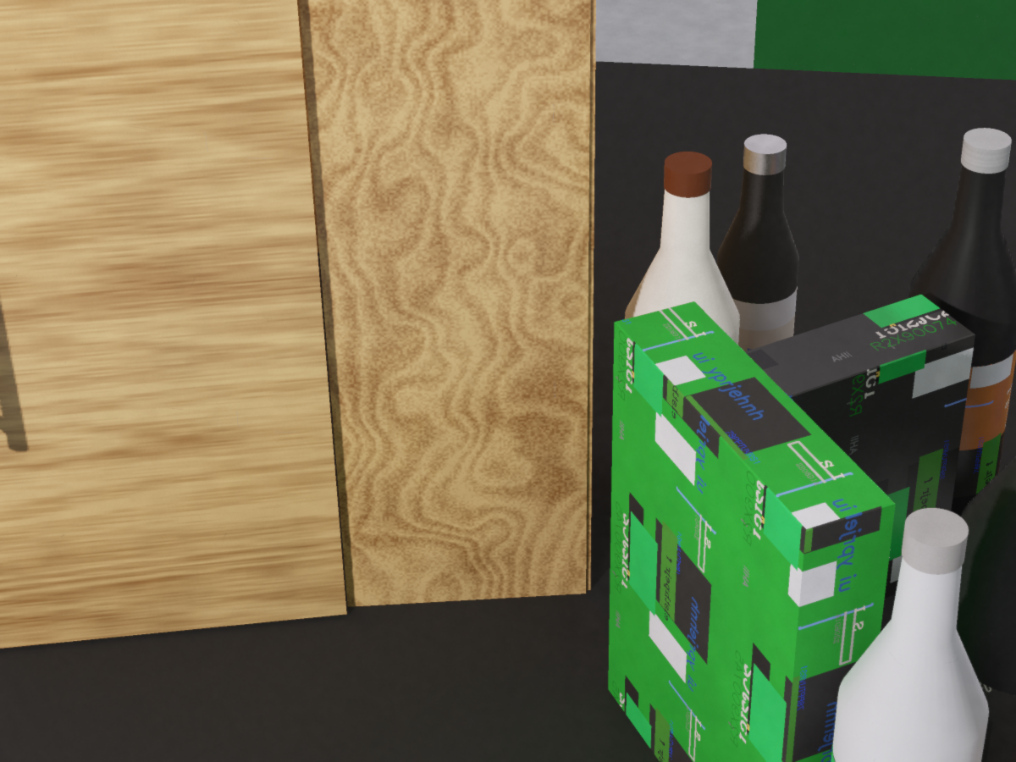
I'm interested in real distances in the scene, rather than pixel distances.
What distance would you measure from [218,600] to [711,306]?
383 millimetres

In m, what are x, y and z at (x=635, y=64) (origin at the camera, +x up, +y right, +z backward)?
(0.326, 0.131, -2.074)

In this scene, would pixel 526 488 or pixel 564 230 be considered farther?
pixel 526 488

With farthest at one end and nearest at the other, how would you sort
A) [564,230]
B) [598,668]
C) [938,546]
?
[598,668] > [564,230] > [938,546]

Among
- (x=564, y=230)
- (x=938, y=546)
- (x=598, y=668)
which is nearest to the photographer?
(x=938, y=546)

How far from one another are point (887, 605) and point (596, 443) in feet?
0.889

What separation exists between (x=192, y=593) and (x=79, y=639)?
0.084m

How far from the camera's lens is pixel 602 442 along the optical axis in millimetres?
1534

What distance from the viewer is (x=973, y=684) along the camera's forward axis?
1008mm

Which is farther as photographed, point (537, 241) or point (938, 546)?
point (537, 241)

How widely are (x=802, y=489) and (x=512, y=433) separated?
0.327 meters

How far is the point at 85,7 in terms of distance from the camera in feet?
3.617

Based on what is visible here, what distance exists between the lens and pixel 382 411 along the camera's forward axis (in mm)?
1291

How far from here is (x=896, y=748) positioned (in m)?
1.001

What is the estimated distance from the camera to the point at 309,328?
1.238 meters

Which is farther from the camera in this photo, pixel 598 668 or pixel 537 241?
pixel 598 668

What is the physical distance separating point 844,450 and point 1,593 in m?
0.557

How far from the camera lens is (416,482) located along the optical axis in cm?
132.5

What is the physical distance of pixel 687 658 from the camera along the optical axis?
117.0 centimetres

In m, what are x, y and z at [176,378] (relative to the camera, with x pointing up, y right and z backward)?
(0.001, -0.205, -1.246)

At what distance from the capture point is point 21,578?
1.318 m

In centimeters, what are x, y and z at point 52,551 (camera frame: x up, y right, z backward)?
(-11.1, -29.6, -130.8)

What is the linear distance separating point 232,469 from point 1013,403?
2.086 ft
